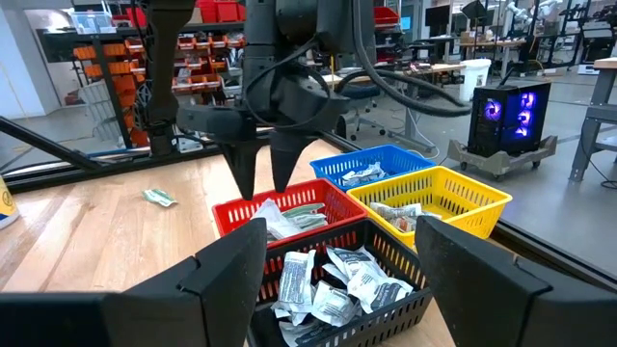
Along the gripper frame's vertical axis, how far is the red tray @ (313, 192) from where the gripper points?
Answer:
In the gripper's own frame, the vertical correction needed to align with the red tray @ (313, 192) is 0.112 m down.
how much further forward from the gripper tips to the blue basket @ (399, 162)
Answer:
Approx. 0.384 m.
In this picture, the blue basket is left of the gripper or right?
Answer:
right
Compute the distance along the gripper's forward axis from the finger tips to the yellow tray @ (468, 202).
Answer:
0.257 m along the approach axis.
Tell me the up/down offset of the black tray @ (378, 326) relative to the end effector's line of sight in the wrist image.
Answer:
0.136 m down relative to the gripper axis.
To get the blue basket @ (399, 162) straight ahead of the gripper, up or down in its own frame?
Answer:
The gripper should go down.
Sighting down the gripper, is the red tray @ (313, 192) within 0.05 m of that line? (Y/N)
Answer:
N.
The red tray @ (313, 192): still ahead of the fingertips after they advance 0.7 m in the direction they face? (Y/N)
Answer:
N.
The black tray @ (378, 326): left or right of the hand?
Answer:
Right.
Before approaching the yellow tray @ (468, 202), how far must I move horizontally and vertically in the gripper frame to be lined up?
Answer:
It's 0.186 m to the right and 0.112 m down in the gripper's frame.
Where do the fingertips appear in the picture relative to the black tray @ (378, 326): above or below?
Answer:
The fingertips appear above the black tray @ (378, 326) in the picture.
